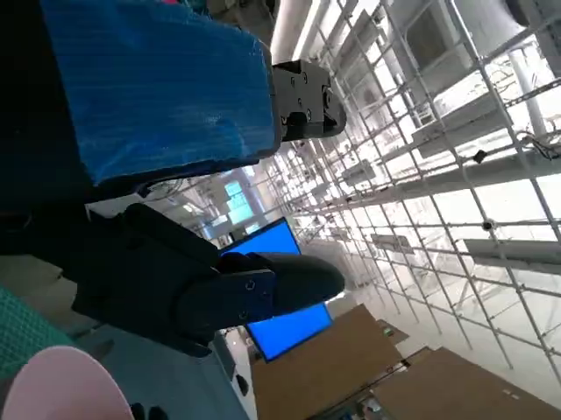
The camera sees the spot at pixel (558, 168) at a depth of 234.1cm.
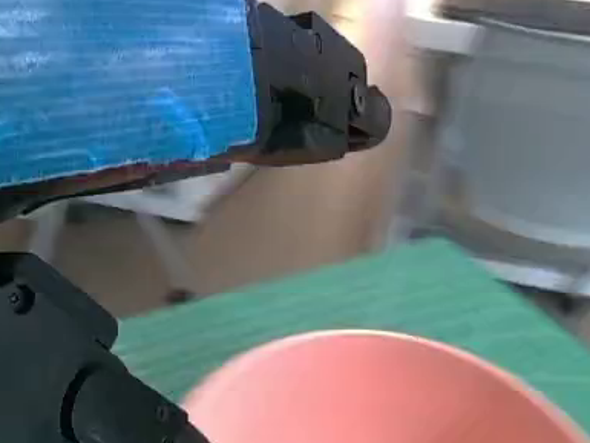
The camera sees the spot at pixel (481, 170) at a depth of 108.8cm.
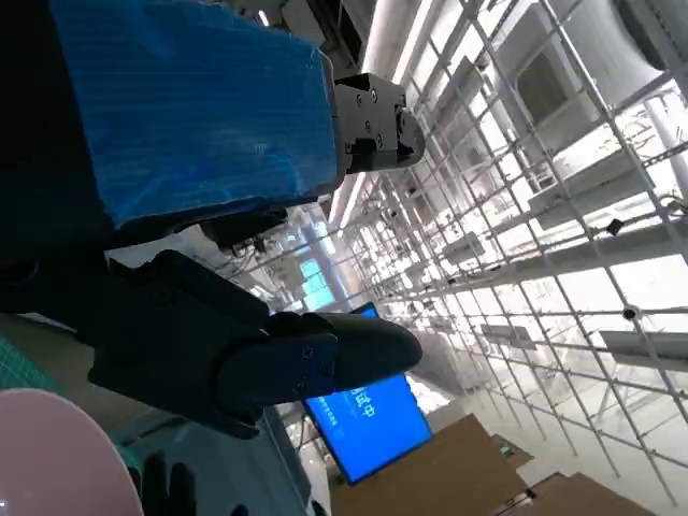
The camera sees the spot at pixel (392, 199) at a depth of 628.0cm.
